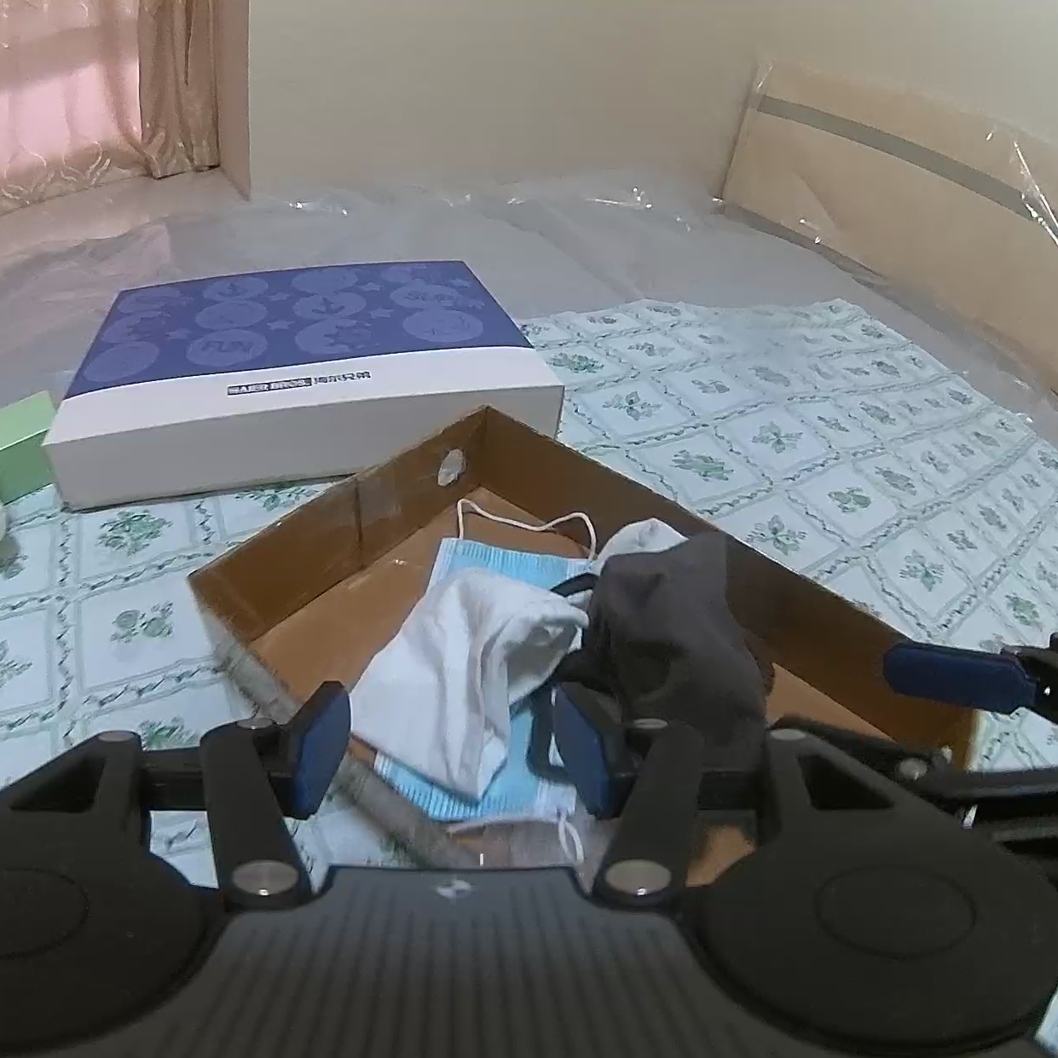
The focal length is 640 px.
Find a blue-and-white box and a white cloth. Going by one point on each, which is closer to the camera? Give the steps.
Blue-and-white box: at (282, 375), depth ≈ 41.4 cm
White cloth: at (481, 640), depth ≈ 26.4 cm
Comparison: 26.4 < 41.4
Closer to the camera: white cloth
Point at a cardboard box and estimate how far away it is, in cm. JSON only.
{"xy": [301, 605], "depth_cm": 34.0}
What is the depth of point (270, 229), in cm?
84.6
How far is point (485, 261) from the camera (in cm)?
78.4
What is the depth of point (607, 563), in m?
0.25
